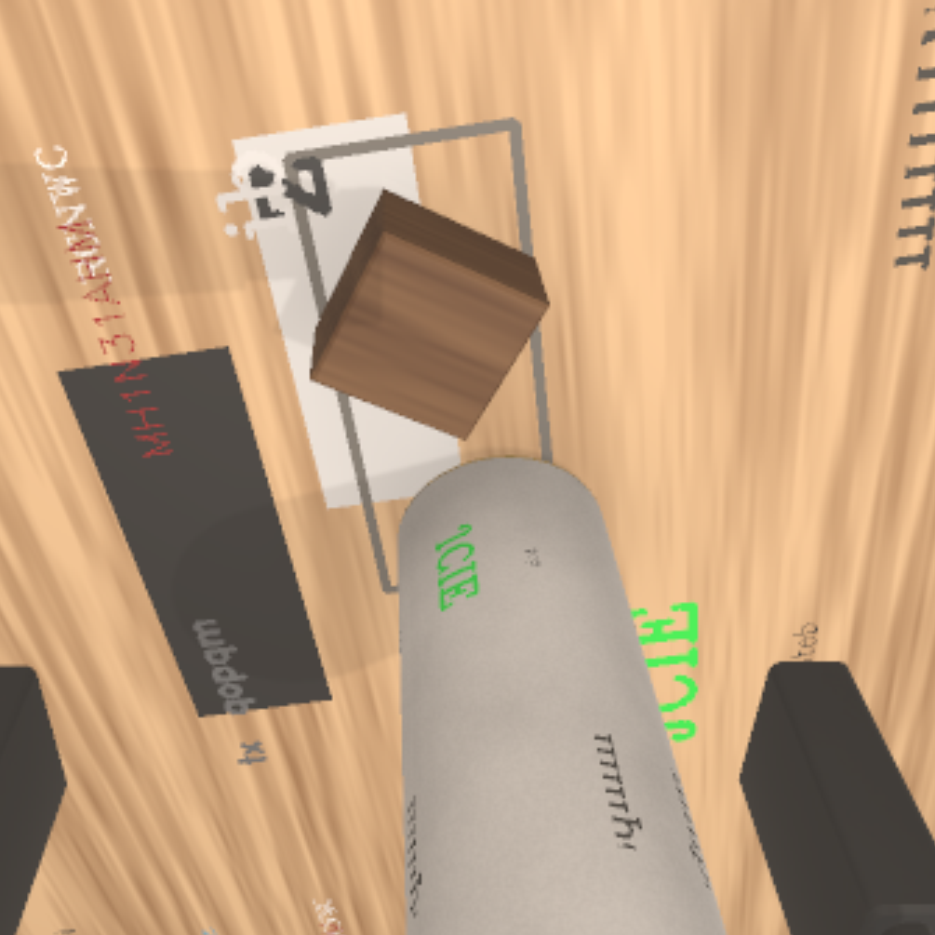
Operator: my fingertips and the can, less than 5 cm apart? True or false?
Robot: false
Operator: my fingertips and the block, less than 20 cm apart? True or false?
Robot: true
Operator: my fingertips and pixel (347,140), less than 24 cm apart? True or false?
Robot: true
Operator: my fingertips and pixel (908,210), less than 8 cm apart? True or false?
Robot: false
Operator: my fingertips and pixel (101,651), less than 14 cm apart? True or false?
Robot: false
